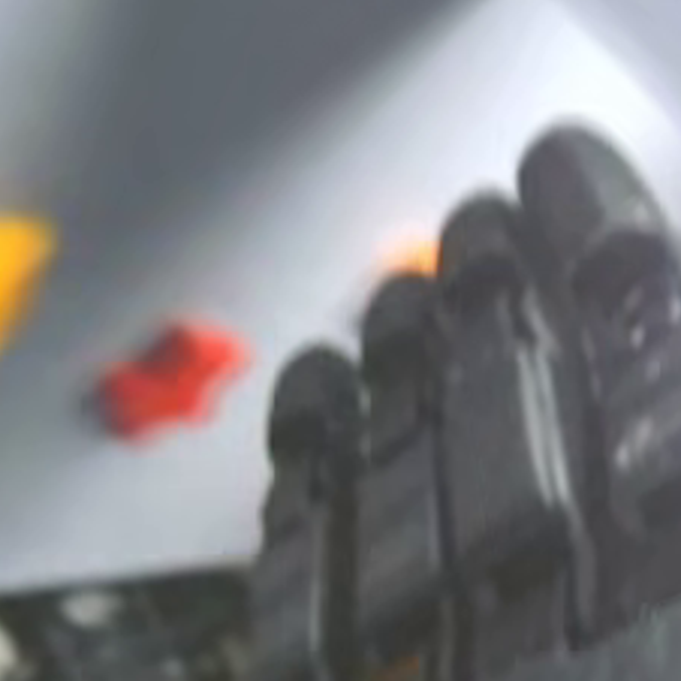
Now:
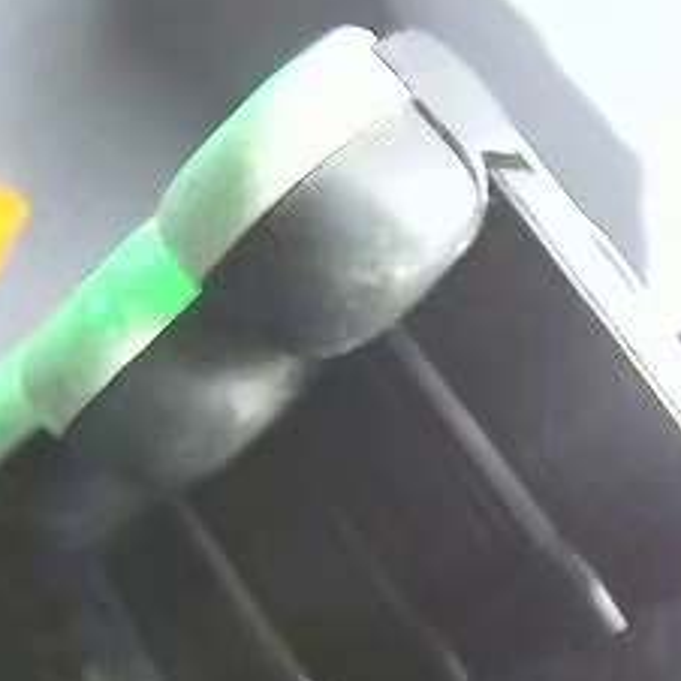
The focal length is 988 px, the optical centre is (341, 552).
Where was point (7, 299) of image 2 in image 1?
[43, 342]
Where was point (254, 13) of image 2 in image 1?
out of view
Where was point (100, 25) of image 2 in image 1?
out of view
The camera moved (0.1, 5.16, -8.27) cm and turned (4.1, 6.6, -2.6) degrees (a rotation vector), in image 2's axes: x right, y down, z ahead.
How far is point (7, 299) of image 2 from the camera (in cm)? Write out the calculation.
Same point in image 1: (43, 342)
Lens distortion: small
Without the rotation = (43, 342) rotated by (-4.1, -6.6, 2.6) degrees = (-73, 392)
Parallax in y = 392 - 299 = 93 px
Pixels from centre = 392 - 552 = -160 px
Depth = (focal length * move down - pixels from centre * move ahead) / parallax = (988 * 5.16 - (-160) * (-8.27)) / 93 = (5098.08 - 1323.2) / 93 = 3774.88 / 93 = 40.6 cm
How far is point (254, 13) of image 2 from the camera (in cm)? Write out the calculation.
Same point in image 1: out of view, so can't triangulate
Depth ~ 35.5 cm
